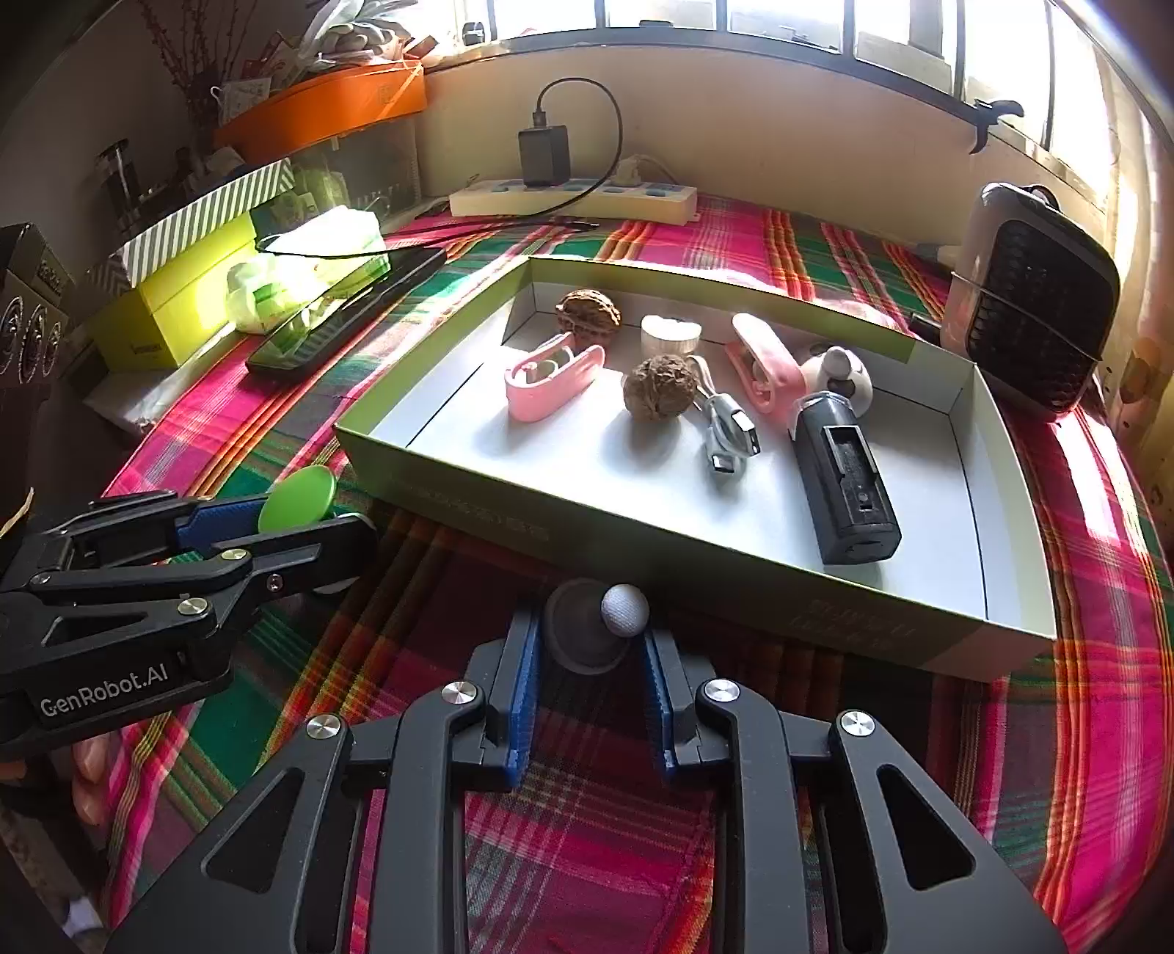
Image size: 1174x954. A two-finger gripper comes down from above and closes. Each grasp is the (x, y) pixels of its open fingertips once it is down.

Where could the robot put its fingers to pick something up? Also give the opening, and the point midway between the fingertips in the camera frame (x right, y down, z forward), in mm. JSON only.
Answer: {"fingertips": [[531, 349], [627, 367]], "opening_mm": 48, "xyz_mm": [-3, -61, 200]}

